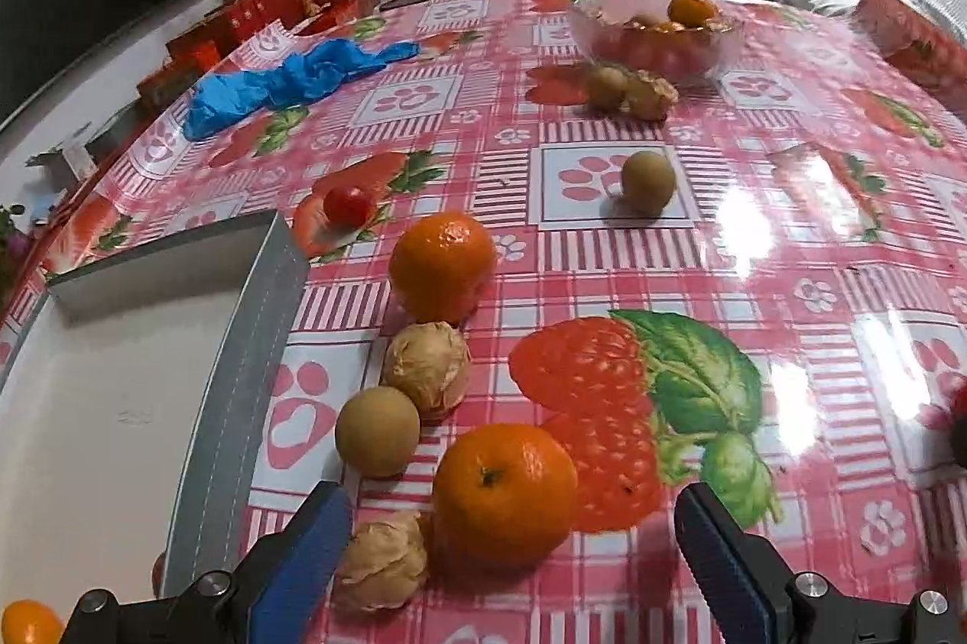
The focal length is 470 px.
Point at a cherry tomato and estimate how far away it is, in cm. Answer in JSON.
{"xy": [348, 208], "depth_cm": 20.6}
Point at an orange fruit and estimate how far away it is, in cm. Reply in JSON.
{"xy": [441, 263], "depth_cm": 14.7}
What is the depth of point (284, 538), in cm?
8.3
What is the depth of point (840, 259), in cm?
16.8
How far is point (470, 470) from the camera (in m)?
0.109
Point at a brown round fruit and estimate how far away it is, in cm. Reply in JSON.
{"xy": [650, 180], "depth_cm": 17.9}
